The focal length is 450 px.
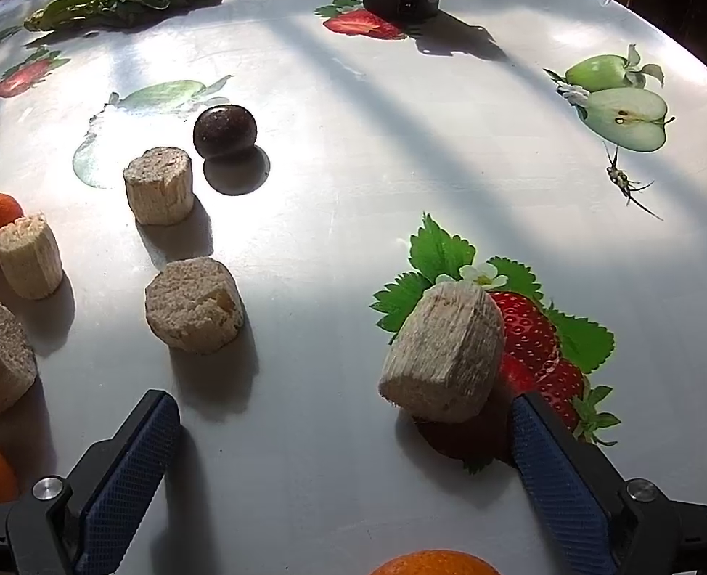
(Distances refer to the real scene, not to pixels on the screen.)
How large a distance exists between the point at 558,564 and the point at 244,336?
112mm

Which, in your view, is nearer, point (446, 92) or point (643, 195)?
point (643, 195)

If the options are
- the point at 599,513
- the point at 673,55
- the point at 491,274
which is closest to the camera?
the point at 599,513

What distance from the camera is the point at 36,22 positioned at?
0.897 ft

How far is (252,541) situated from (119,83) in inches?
9.86

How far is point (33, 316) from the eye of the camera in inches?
5.11

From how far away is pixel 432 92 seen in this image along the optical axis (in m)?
0.21

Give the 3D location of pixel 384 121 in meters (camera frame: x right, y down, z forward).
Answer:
(0.014, -0.076, 0.194)

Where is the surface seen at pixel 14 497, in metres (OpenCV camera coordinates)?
(-0.093, 0.060, 0.087)

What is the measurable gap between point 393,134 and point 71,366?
15.8cm

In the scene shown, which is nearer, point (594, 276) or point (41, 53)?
point (594, 276)

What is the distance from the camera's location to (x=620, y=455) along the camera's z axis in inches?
4.27

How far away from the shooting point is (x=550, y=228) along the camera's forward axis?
15.9 cm

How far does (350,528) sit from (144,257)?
112 millimetres

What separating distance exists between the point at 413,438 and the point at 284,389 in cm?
3.8

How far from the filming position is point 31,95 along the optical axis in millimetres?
220

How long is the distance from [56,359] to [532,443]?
14.3cm

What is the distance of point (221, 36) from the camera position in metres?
0.25

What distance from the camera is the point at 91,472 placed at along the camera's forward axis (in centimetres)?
7.3

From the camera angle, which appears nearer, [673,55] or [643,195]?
[643,195]

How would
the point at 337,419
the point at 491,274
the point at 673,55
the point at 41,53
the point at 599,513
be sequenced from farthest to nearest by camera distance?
the point at 41,53 → the point at 673,55 → the point at 491,274 → the point at 337,419 → the point at 599,513

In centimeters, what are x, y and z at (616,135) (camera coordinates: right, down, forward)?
(14.1, -7.9, 19.7)

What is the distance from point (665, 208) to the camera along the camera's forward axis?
168 millimetres
